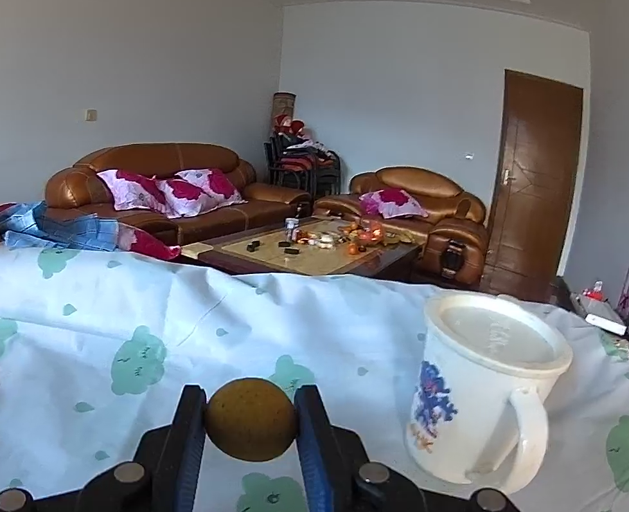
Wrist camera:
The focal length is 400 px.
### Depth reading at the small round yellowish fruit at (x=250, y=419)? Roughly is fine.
That's 0.1 m.

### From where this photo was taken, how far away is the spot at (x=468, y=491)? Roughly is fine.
It's about 0.2 m away.

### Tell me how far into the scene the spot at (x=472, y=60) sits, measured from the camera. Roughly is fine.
It's about 3.6 m away.

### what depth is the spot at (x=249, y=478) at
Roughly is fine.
0.2 m, roughly.

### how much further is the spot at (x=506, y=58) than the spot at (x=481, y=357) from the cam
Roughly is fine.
Close to 3.2 m.

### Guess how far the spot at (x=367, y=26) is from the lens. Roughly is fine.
3.9 m from the camera.

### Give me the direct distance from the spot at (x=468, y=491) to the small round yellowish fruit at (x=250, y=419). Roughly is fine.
About 0.2 m apart.

